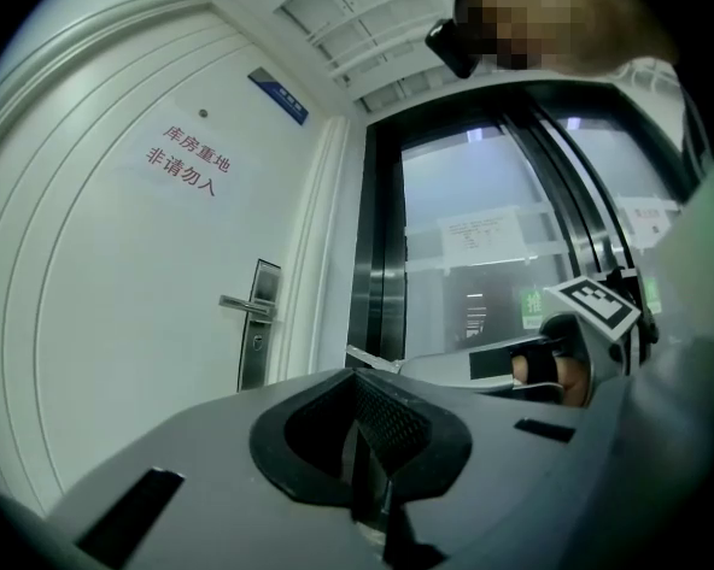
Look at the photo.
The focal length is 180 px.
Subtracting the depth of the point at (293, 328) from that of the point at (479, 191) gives 210 mm.
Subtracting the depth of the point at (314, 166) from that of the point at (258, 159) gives -190 mm.
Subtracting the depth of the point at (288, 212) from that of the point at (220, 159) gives -192 mm.
